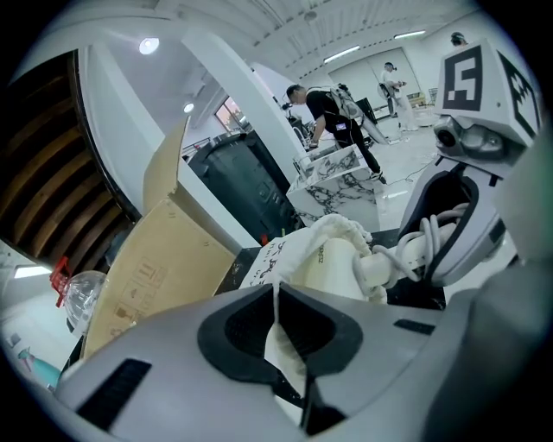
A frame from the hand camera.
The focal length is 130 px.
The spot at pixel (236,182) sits 82 cm from the camera.
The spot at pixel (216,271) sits 36 cm from the camera.
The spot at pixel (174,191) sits 28 cm from the camera.
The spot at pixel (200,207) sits 59 cm from the camera.
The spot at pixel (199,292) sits 31 cm from the camera.
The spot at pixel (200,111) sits 438 cm from the camera.
